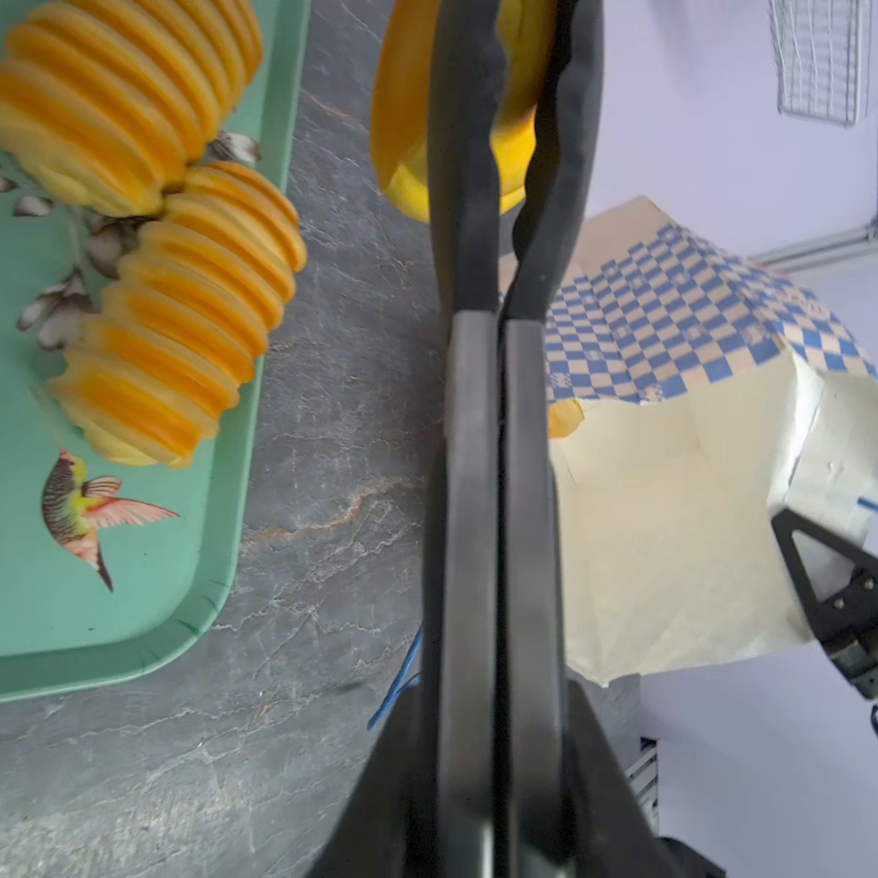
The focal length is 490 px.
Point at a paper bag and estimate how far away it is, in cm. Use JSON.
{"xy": [751, 361], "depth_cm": 25.7}
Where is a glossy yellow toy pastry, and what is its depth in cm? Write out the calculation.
Pixel: (161, 361)
Opposite edges: (101, 455), (269, 184)
Span in the image = sqrt((269 - 101)^2 + (455 - 184)^2) = 319 px
Physical span ≈ 14.3 cm
Depth = focal length * physical span / span in the image = 490 * 14.3 / 319 = 22.0 cm
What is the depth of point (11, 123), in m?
0.18
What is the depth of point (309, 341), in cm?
31.5
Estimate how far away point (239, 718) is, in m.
0.26
